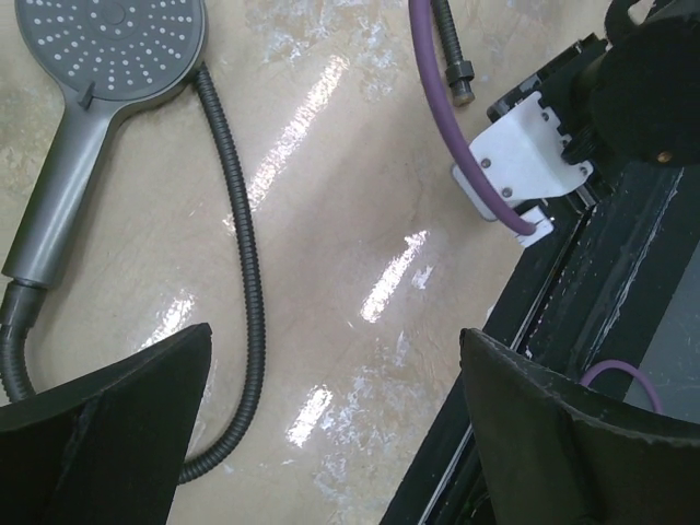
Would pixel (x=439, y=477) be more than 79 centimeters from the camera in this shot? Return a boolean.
False
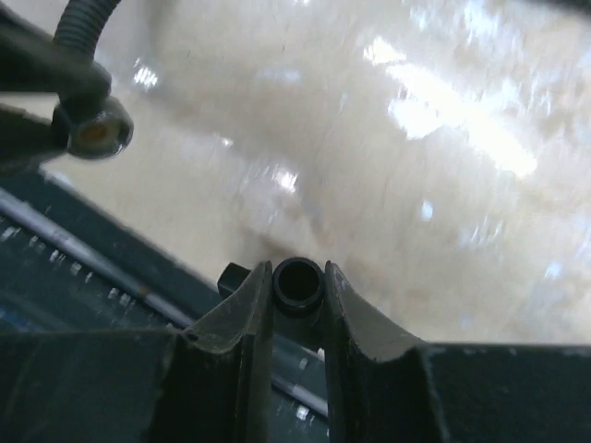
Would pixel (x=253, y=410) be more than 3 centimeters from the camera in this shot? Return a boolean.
True
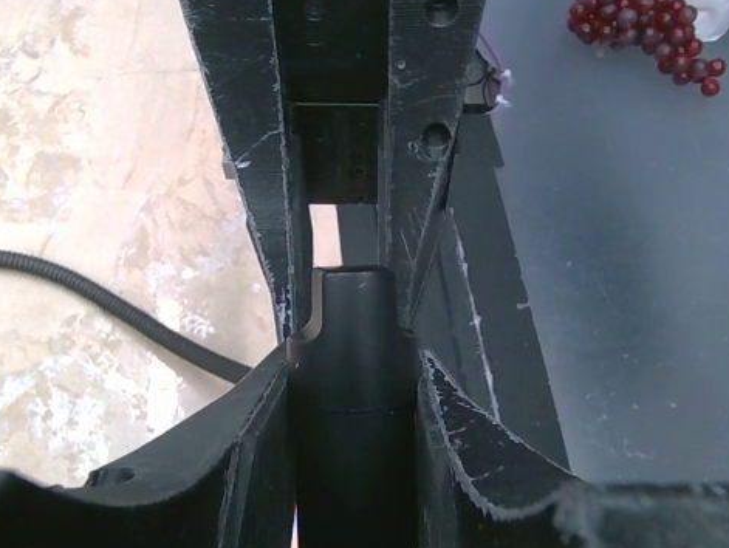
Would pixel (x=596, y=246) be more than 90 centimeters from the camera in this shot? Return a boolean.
False
